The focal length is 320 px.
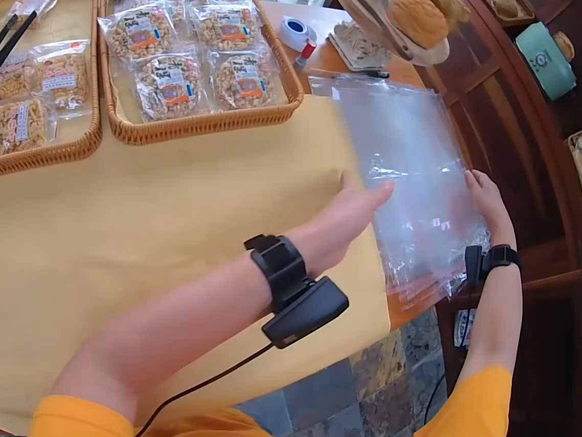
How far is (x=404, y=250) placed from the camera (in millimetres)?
437

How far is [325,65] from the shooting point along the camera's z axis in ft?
1.675

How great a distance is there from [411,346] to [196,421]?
50.77 inches

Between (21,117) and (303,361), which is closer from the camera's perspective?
(21,117)

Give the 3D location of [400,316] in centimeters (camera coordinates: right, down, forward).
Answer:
(16.0, 14.1, 41.9)

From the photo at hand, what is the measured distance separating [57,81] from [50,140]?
0.080 meters

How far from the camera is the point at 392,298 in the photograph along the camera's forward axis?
1.351 ft

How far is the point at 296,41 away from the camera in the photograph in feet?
1.496

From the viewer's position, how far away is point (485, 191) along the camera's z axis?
1.527ft

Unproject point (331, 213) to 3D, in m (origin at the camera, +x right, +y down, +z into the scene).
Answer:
(0.036, -0.004, 0.281)

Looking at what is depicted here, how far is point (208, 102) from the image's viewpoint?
0.357 metres

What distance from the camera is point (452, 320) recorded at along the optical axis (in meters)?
1.253

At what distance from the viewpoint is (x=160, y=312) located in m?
0.213

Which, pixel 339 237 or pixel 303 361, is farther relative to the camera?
pixel 303 361

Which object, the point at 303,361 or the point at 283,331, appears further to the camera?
the point at 303,361

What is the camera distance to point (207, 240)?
334mm

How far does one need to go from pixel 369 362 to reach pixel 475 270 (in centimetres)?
95.8

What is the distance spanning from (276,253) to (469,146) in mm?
1484

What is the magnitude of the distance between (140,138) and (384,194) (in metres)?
0.273

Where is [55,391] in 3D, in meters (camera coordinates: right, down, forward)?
(-0.167, 0.138, 0.161)

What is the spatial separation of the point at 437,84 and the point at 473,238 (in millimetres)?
1241
